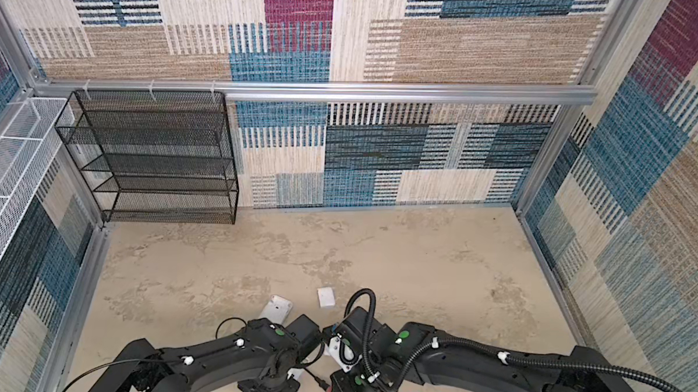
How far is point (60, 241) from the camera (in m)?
1.08
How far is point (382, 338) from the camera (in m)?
0.69
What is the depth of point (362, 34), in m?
0.90
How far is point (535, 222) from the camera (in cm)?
122.6
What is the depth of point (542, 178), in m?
1.17
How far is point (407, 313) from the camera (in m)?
1.02
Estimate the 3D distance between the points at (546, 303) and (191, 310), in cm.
84.1
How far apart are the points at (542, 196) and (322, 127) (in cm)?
62.1
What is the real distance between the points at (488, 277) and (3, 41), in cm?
117.2
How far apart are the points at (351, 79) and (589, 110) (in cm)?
53.5
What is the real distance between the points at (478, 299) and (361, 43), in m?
0.64
